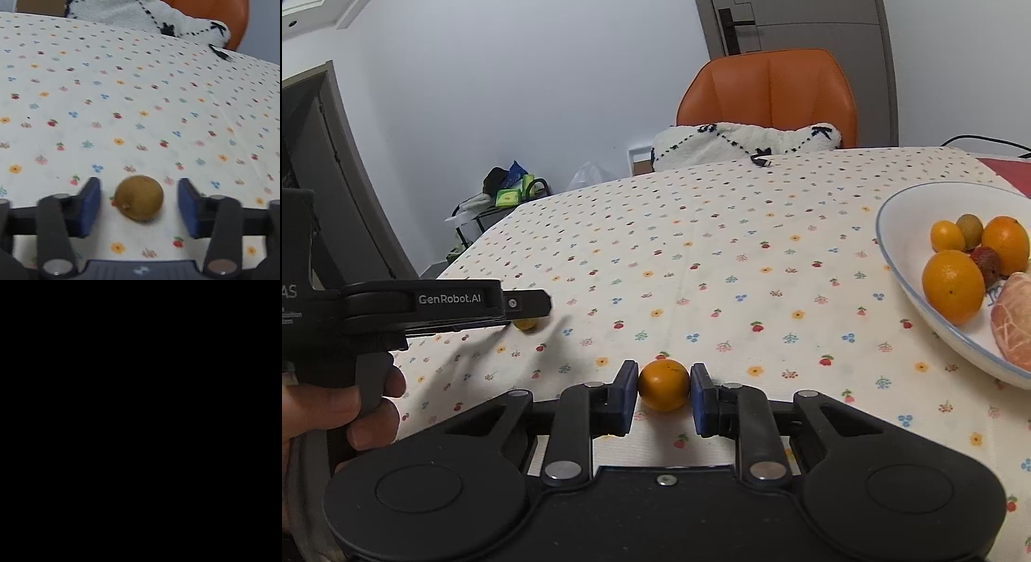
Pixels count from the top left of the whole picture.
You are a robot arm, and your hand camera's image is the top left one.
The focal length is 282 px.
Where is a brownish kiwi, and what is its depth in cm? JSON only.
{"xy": [139, 197], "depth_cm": 14.9}
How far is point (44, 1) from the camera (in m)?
1.335
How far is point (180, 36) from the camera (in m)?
0.746
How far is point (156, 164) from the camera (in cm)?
20.2
